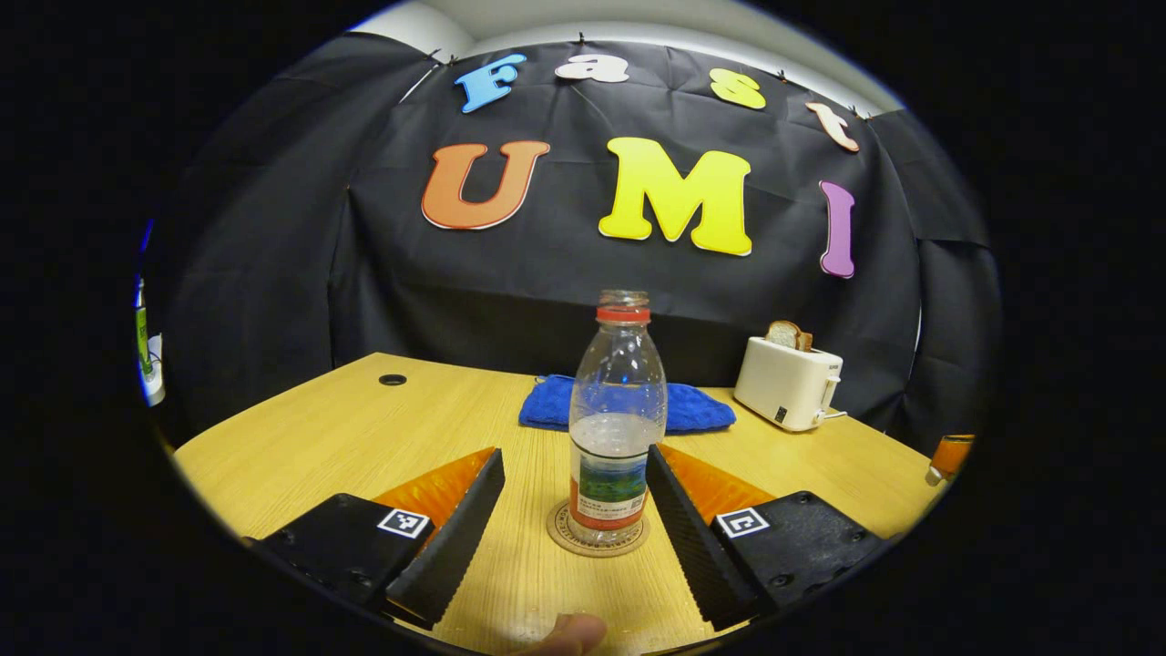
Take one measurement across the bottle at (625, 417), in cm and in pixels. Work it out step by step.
Actual size ≈ 5.7 cm
Endpoints: (568, 417), (666, 418)
Size in pixels = √((666 - 568)² + (418 - 417)²) = 98 px
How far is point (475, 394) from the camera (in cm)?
45.2
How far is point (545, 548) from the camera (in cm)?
15.8
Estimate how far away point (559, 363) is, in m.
0.58
